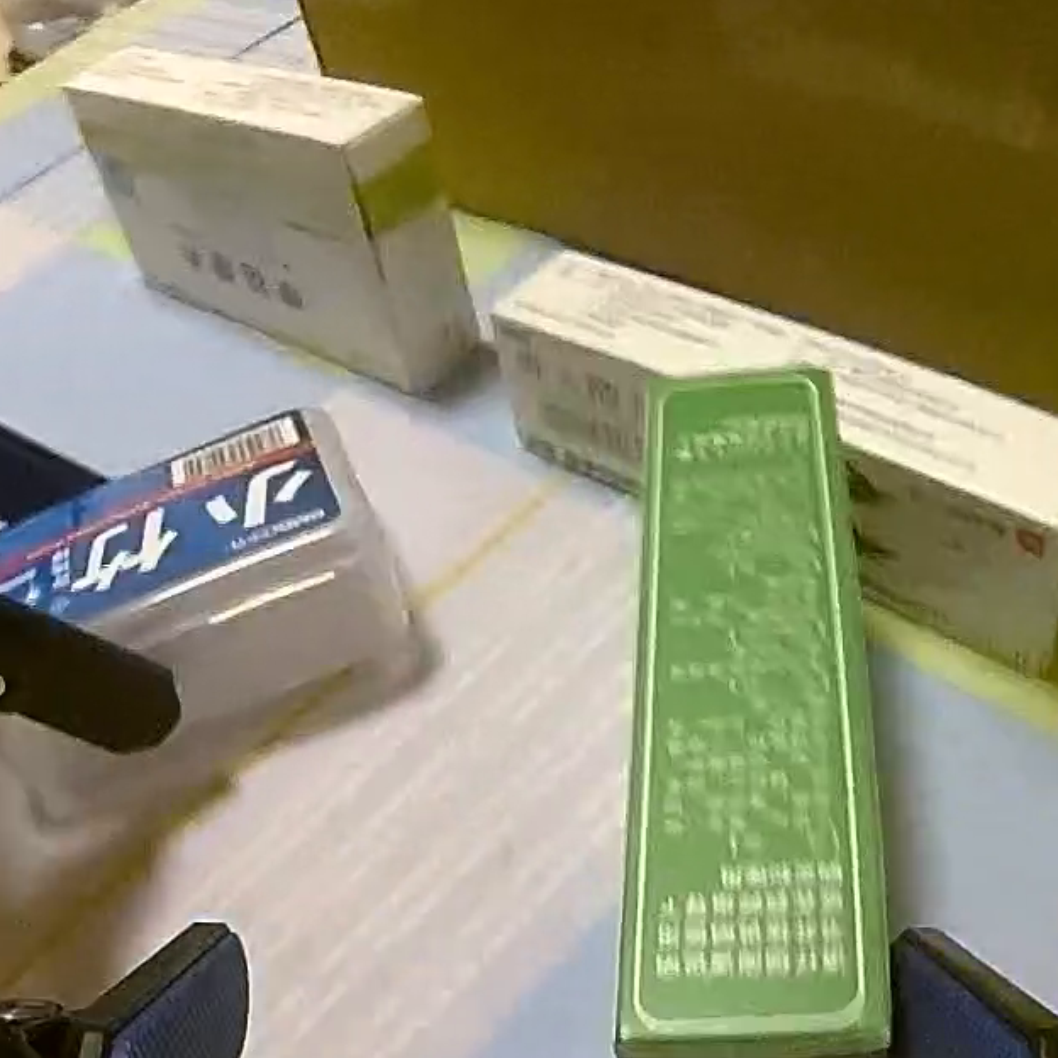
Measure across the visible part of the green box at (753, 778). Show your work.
Actual span ≈ 2.7 cm
Opposite edges: (628, 778), (877, 778)
Span in pixels = 877 - 628 = 249 px
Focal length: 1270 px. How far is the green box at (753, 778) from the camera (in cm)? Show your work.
Distance = focal length * actual span / span in pixels = 1270 * 2.7 / 249 = 13.8 cm
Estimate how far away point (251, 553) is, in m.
0.215
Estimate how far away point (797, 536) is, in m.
0.157
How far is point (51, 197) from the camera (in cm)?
40.8
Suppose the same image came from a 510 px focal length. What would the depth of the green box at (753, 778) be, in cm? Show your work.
Distance = focal length * actual span / span in pixels = 510 * 2.7 / 249 = 5.5 cm
